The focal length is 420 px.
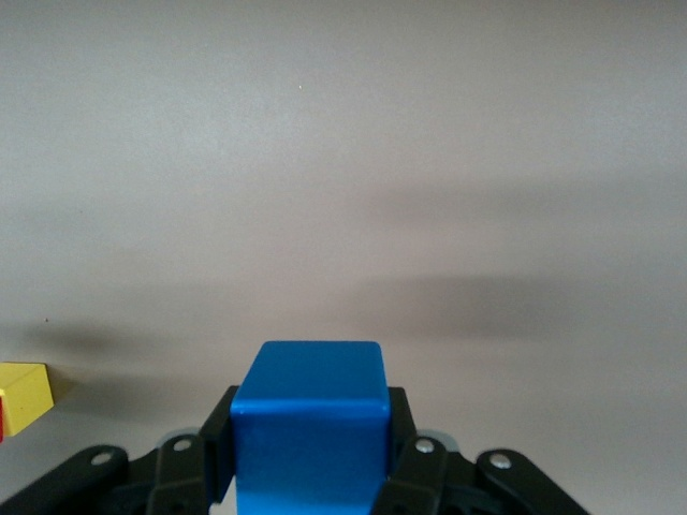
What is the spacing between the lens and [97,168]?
0.360m

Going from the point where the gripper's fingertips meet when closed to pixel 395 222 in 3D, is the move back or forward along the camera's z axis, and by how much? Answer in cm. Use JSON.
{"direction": "forward", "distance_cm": 18.5}

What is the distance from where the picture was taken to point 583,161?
32.4 cm

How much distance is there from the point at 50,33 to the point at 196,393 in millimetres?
337

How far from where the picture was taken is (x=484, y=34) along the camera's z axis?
309 millimetres

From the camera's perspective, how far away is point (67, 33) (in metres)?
0.334

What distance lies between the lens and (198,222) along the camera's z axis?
36.4 cm

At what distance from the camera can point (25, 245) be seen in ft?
1.262

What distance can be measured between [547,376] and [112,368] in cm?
41.6

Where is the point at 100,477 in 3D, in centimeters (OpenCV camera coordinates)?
(-6.0, 5.4, 10.1)

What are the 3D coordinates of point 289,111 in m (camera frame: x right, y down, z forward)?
(-0.046, -0.120, 0.334)

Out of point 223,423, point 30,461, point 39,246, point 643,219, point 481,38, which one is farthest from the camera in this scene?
point 30,461

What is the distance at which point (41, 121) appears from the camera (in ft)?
1.162

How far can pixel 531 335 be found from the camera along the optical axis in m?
0.363

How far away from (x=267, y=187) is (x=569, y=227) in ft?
0.825

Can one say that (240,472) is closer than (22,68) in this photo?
Yes

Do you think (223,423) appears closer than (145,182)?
Yes

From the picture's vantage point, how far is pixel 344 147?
1.108 feet

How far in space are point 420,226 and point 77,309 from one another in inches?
13.10

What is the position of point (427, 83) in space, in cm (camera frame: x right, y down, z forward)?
(6.3, -13.6, 32.0)

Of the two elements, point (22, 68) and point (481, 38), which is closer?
point (481, 38)

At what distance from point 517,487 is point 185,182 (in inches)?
13.28

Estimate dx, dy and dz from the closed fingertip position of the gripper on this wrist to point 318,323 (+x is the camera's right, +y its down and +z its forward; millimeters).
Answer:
(-15, -1, 214)

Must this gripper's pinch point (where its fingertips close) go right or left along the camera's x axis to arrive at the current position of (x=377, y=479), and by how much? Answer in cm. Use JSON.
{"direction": "right", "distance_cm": 2.1}

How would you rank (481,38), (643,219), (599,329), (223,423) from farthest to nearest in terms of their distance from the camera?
(599,329) > (643,219) > (481,38) > (223,423)

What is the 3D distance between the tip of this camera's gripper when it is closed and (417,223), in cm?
21.6

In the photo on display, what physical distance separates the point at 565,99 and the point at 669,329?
216mm
